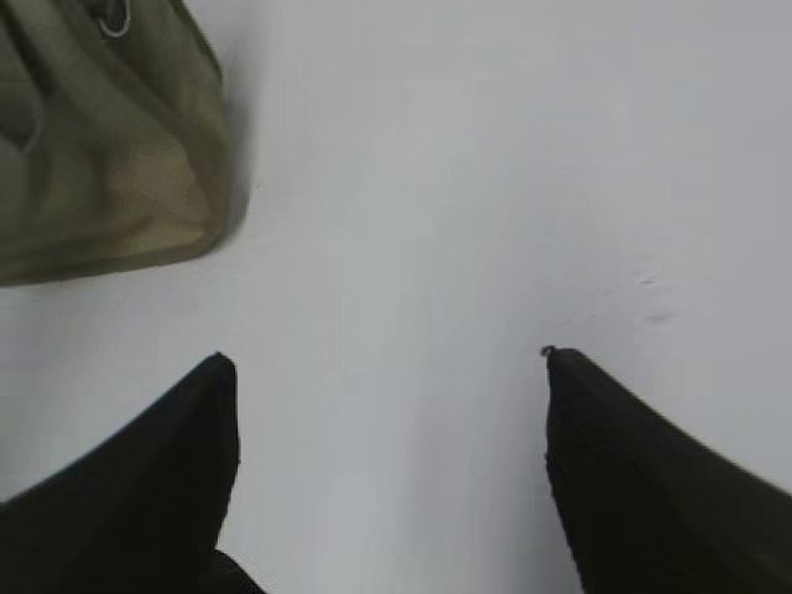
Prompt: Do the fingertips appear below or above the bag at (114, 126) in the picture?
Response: In the picture, the fingertips are below the bag at (114, 126).

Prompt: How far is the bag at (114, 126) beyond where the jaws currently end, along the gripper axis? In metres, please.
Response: The bag at (114, 126) is 0.249 m ahead.

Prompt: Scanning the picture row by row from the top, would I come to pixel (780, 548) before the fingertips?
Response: No.

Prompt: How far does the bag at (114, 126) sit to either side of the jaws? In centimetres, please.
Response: About 15.0 cm to the left.

